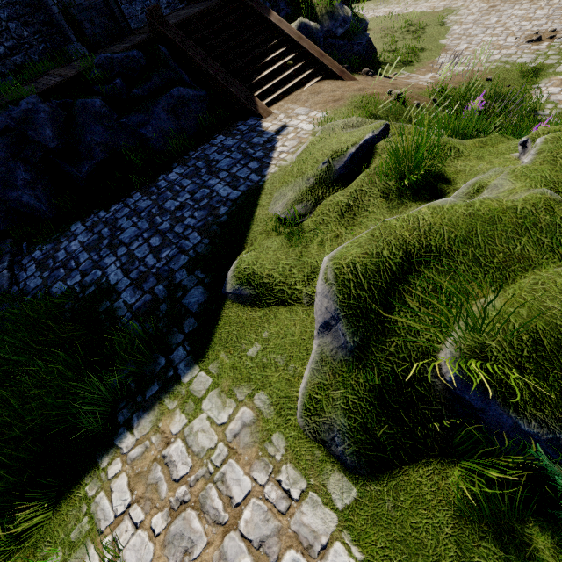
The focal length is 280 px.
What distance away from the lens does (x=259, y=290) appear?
398cm

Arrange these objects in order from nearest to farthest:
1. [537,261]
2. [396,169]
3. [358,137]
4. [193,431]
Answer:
[537,261]
[193,431]
[396,169]
[358,137]

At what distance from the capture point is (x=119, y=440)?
10.9 feet

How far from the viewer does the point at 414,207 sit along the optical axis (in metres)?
3.95

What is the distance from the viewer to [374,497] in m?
2.30

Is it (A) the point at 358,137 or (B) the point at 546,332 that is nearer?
(B) the point at 546,332

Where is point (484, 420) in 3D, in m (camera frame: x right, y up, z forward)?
(1.55, -1.06, 2.14)

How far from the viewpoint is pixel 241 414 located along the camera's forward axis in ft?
10.1

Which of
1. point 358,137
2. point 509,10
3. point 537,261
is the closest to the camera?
point 537,261

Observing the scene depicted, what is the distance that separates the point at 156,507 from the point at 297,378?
185 centimetres

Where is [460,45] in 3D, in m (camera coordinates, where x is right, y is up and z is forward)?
(7.70, 10.11, 12.05)

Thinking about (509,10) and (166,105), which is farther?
(509,10)

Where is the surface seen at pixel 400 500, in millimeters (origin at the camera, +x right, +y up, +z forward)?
(958, -1751, 2246)

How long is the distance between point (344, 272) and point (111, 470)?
335 cm

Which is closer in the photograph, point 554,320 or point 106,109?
point 554,320

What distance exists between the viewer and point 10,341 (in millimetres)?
4531

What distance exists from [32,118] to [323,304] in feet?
27.1

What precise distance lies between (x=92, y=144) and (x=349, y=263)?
308 inches

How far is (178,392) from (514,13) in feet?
65.5

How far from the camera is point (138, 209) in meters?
6.55

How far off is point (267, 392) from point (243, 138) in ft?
21.7

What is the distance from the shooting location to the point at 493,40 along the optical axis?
11.5 metres

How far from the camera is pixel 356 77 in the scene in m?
9.02
